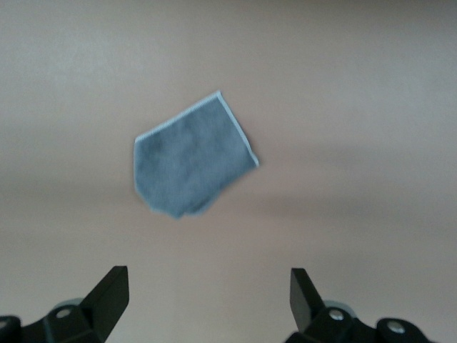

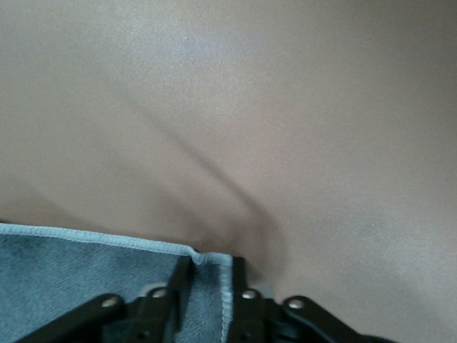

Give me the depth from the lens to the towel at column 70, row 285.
15.8 centimeters.
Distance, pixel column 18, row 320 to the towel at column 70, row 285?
3.6 centimeters.
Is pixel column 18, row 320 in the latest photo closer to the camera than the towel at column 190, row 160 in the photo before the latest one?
Yes.
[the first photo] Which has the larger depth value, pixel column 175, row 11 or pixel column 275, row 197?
Pixel column 275, row 197.
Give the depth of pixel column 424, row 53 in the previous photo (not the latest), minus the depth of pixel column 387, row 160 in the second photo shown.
27.0 centimeters.
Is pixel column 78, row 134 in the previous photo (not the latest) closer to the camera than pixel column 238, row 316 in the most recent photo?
No.
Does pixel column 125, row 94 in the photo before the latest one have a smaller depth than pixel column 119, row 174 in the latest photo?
No.
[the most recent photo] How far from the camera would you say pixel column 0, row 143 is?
15.5 centimeters.
